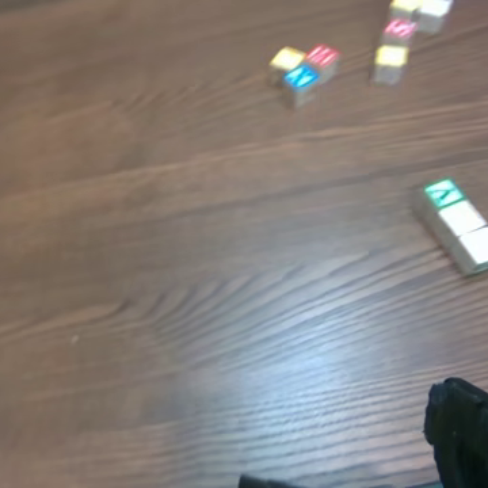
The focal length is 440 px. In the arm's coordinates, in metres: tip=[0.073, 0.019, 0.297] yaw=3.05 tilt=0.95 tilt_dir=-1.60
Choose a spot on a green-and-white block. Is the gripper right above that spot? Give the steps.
Green-and-white block: pixel (471, 241)
Going straight down, the gripper lands at: (225, 459)
Offset right in the picture ≈ 0.229 m
Offset up in the picture ≈ 0.180 m
Picture right, in the arm's axes = (cos(yaw), sin(yaw)) = (cos(3.05), sin(3.05)) = (-0.996, 0.091)
Picture up, in the arm's axes = (-sin(yaw), cos(yaw)) = (-0.091, -0.996)
Move = offset right * picture right + offset up * picture up = 0.229 * (-0.996, 0.091) + 0.180 * (-0.091, -0.996) = (-0.244, -0.158) m
Goal = tip + move = (0.073, 0.019) + (-0.244, -0.158) = (-0.171, -0.139) m
Length of the move = sqrt((-0.244)^2 + (-0.158)^2) = 0.291 m
Lined up (within 0.02 m)? 0.291 >= 0.02, so no
